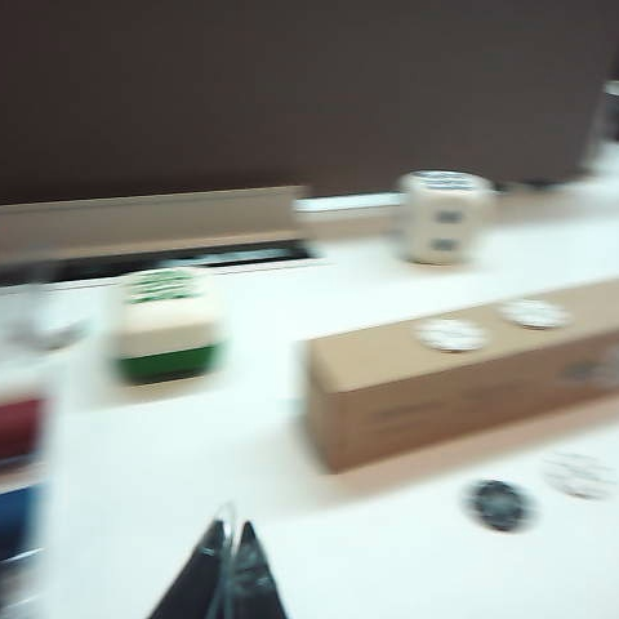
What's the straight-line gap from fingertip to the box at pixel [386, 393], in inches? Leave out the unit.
11.1
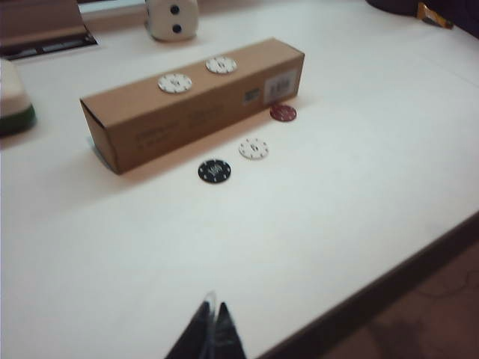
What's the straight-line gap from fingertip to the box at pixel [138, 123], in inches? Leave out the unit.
11.9
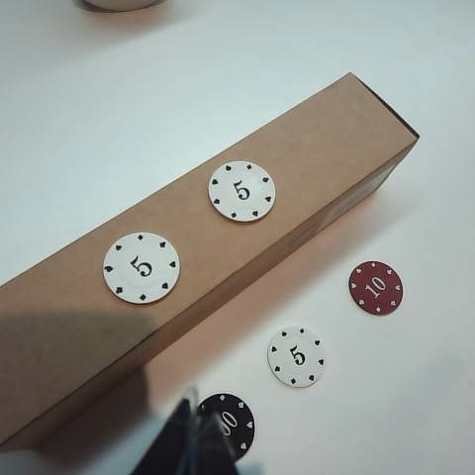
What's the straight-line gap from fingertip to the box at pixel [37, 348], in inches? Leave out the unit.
5.8
